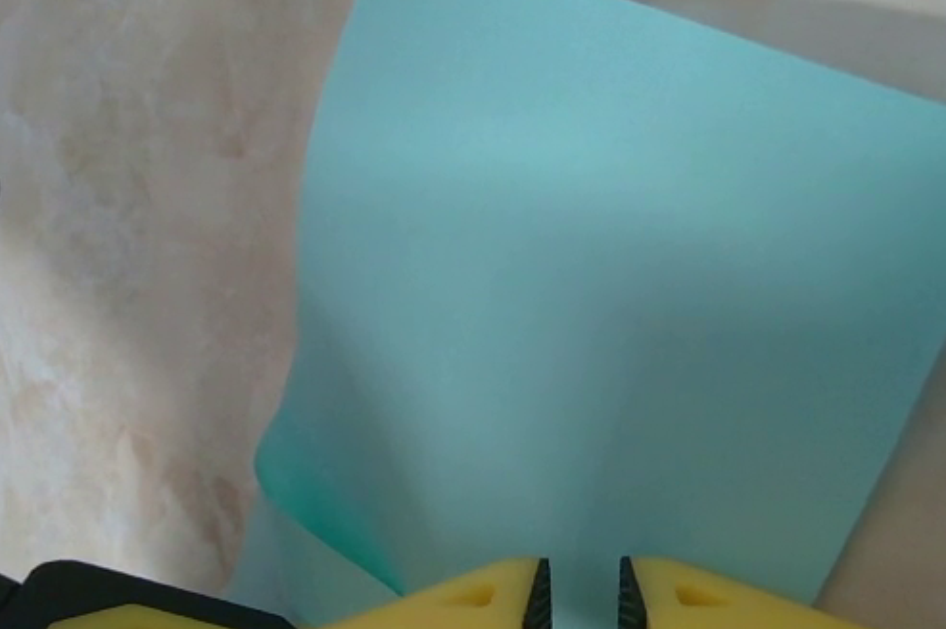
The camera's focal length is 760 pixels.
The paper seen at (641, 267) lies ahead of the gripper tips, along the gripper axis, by 1.8 cm.
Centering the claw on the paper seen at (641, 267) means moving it 0.7 cm to the right and 3.6 cm up.
